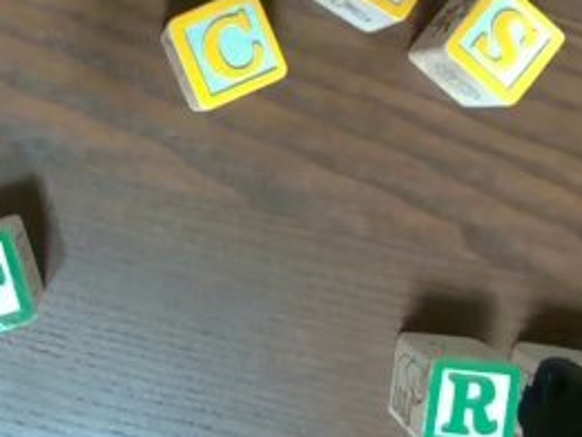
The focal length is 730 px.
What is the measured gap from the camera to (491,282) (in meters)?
0.281

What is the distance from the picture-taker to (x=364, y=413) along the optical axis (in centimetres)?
27.6

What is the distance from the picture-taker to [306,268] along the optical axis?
26.4cm

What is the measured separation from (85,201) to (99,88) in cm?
3.9

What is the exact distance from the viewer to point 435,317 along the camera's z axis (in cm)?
27.8

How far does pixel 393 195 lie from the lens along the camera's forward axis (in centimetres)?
26.8

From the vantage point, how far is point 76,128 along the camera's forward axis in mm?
239

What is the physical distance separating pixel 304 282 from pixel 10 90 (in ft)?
0.403

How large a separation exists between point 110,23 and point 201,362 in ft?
0.402

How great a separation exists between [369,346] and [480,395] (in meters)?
0.041

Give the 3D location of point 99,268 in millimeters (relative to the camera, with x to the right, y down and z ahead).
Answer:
(-67, 17, 247)

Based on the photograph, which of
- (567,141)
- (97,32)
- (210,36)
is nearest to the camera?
(210,36)

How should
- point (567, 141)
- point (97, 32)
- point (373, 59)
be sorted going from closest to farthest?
point (97, 32) → point (373, 59) → point (567, 141)

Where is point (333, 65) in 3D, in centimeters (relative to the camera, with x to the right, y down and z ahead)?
(1.4, -5.4, 25.7)

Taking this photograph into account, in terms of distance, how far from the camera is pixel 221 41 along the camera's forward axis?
0.217 metres

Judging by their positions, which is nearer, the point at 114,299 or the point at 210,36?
the point at 210,36

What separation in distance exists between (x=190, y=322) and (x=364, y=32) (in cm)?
11.9

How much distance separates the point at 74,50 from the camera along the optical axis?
0.772ft

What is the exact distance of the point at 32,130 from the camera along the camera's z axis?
235 millimetres

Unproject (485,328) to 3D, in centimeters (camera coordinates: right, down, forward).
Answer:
(6.9, 3.9, 28.3)

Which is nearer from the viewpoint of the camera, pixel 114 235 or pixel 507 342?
pixel 114 235

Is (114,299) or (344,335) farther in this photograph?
(344,335)

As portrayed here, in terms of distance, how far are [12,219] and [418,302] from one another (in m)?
0.146
